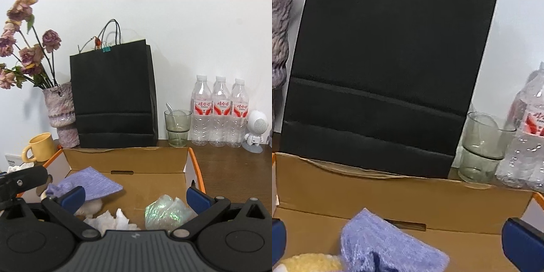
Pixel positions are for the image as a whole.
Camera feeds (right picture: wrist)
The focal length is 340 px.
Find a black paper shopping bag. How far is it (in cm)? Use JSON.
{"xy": [391, 60], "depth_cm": 44.6}
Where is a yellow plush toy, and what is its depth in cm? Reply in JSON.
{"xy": [305, 271], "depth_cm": 22.6}
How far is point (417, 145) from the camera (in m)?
0.48
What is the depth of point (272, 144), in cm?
53.1
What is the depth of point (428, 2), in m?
0.42
